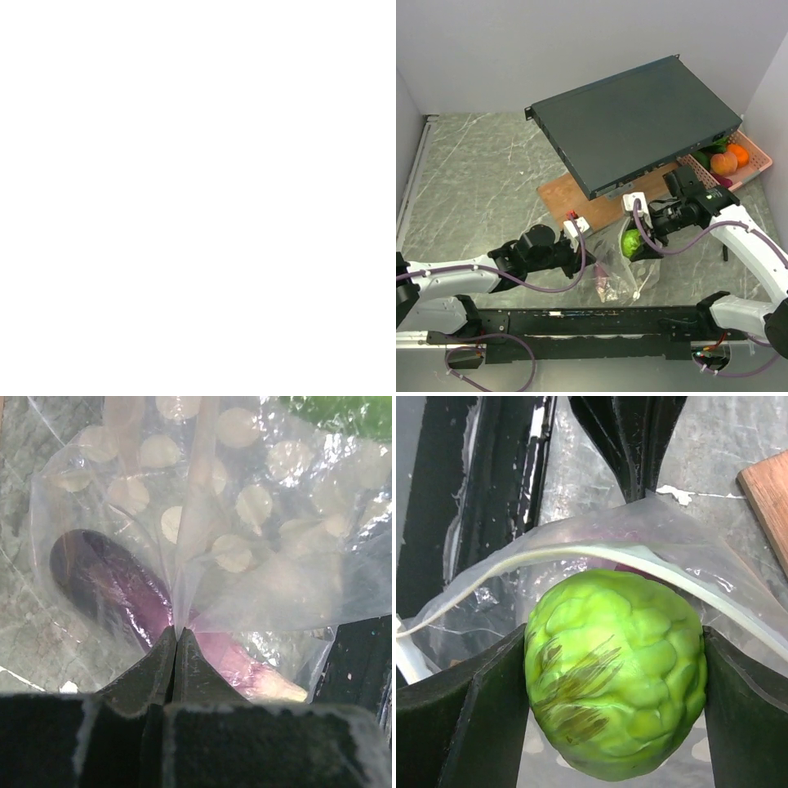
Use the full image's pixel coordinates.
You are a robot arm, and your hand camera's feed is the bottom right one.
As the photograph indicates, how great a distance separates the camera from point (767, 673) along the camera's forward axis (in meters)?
0.089

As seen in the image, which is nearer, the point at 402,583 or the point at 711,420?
the point at 711,420

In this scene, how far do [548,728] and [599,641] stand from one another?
3.0 centimetres

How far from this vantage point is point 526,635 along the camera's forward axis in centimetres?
12.6

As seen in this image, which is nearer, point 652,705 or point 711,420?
point 652,705

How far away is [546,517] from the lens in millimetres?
332

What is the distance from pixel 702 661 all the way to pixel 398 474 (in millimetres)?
352

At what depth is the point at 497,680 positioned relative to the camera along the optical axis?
10.2 centimetres

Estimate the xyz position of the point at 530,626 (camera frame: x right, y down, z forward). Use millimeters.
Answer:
(-21, 12, 125)

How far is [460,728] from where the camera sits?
0.268 feet

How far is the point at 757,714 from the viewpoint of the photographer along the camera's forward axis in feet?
0.235

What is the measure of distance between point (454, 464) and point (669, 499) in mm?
204

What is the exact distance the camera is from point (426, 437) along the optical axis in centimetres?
35.5

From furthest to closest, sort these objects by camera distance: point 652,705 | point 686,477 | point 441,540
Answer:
point 441,540, point 686,477, point 652,705

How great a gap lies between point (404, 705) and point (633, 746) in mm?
61

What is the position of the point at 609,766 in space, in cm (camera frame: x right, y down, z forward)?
(0.5, 5.2, 10.5)

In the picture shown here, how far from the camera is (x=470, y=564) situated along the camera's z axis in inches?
13.31

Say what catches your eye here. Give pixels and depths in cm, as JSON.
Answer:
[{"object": "green fake food", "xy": [614, 674], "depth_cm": 10.1}]
